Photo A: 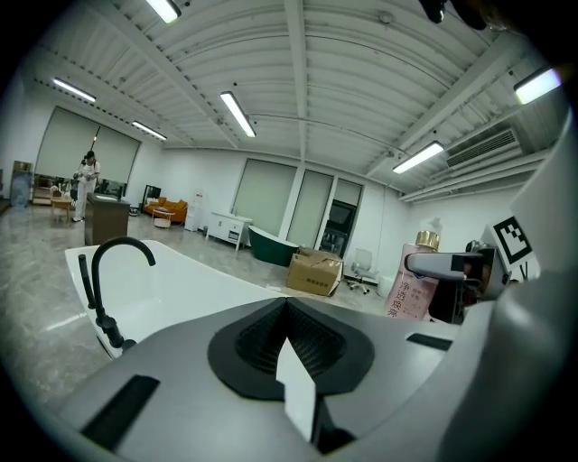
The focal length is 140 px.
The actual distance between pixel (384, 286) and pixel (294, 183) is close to 11.2 ft.
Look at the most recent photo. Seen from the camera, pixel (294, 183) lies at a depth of 11.8 ft.
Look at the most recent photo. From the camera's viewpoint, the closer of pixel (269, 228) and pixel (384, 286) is pixel (384, 286).
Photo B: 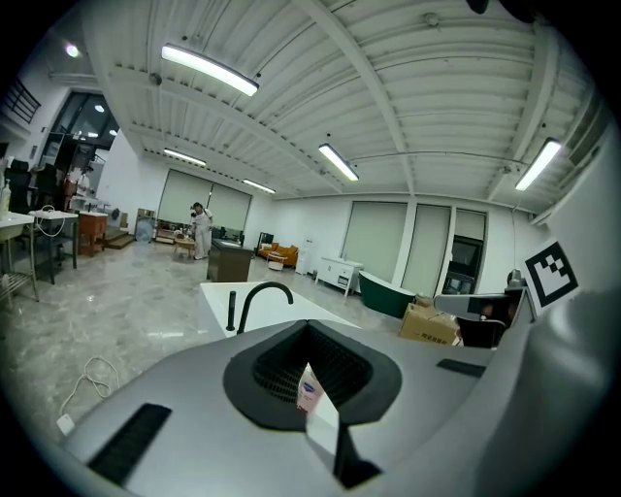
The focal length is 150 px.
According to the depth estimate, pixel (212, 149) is 9.9 ft from the camera.
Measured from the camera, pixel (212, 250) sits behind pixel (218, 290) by 4.0 ft.
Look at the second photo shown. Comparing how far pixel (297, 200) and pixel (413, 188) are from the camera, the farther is pixel (297, 200).
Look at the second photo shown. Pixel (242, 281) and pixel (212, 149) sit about 11.7 ft from each other.
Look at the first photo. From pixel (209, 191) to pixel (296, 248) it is 10.2 ft.
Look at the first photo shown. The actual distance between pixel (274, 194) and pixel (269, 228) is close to 3.2 ft.
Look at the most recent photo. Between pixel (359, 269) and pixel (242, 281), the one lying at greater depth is pixel (359, 269).
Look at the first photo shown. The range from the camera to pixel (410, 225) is 10.1 ft.
